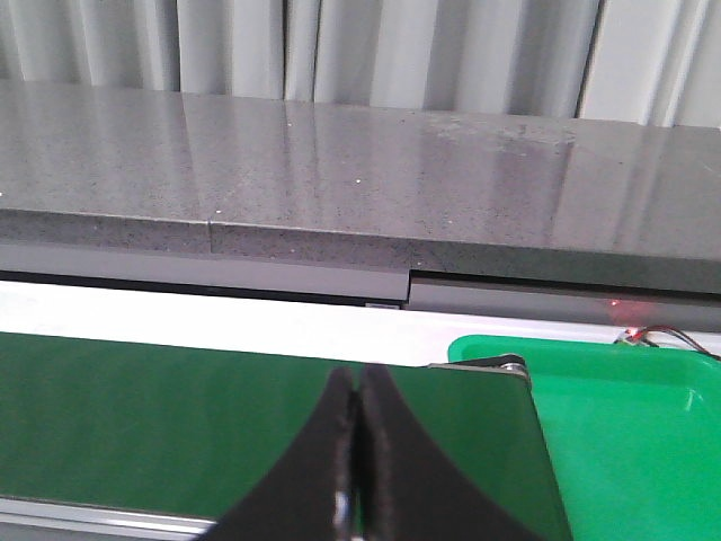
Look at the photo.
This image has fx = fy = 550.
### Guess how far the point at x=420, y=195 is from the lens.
70.3 cm

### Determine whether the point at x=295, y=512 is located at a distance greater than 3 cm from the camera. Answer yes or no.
yes

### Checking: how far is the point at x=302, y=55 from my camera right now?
107.7 cm

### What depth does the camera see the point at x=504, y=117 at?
109.7 cm

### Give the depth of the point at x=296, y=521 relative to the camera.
6.2 cm

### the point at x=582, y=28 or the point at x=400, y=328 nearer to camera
the point at x=400, y=328

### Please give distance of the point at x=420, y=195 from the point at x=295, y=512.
65.4 cm

